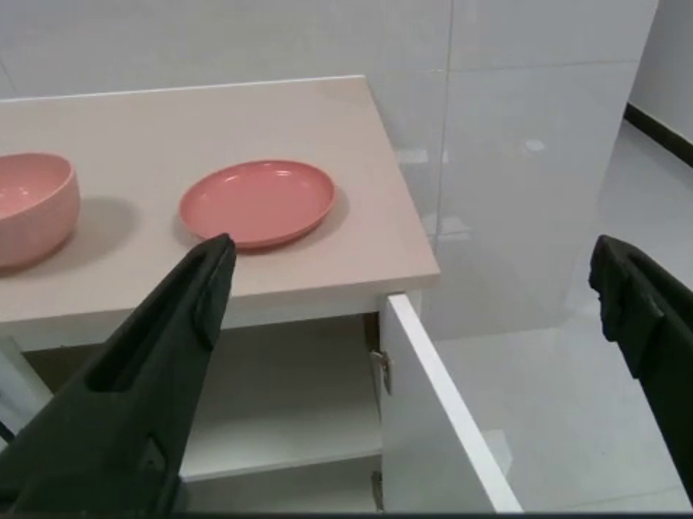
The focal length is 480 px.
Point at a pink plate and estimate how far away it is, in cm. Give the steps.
Pixel: (264, 200)
Endpoints: (180, 214), (334, 195)
Span in the image = sqrt((334 - 180)^2 + (214 - 195)^2) = 155 px
True span: about 16.6 cm
Depth = focal length * true span / span in the image = 480 * 16.6 / 155 = 51.4 cm
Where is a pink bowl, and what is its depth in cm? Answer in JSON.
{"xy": [0, 203], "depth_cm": 50.7}
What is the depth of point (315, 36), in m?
0.86
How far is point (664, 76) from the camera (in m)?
2.04
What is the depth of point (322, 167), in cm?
61.6
